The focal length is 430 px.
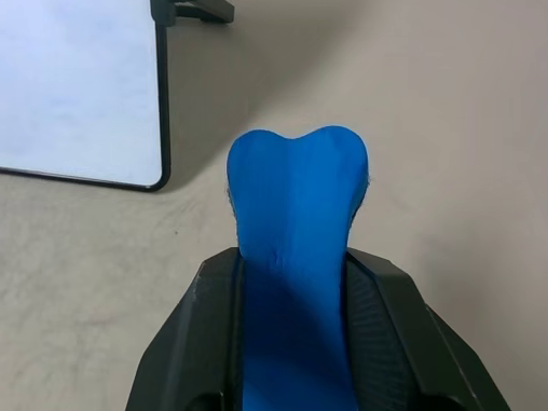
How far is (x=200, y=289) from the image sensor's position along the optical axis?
72 millimetres

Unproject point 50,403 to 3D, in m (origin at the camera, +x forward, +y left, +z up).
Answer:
(0.188, 0.104, -0.093)

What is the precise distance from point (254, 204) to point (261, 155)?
0.011 metres

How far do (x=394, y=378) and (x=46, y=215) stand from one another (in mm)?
220

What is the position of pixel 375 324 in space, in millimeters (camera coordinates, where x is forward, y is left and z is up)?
(72, -17, -20)

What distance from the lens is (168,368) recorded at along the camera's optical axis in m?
0.060

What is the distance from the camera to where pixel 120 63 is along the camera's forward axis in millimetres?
204

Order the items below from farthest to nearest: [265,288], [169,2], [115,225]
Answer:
[115,225]
[169,2]
[265,288]

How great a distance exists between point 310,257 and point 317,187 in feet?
0.050

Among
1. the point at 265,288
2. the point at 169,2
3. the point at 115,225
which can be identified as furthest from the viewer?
the point at 115,225

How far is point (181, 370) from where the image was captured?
0.192ft

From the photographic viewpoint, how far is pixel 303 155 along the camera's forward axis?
0.310ft

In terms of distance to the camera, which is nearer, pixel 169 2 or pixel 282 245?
pixel 282 245

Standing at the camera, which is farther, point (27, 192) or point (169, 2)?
point (27, 192)

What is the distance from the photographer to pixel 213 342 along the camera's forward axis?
2.44 inches

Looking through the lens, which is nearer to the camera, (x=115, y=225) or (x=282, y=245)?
(x=282, y=245)

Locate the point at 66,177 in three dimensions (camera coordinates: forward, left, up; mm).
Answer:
(237, 119, 16)

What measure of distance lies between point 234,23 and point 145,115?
12.0cm

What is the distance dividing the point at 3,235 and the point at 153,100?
0.368ft

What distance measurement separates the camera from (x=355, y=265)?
8.7 centimetres

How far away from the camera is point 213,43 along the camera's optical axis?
0.288 m

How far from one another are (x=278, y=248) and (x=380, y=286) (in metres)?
0.024

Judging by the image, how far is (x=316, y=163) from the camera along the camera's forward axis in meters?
0.094
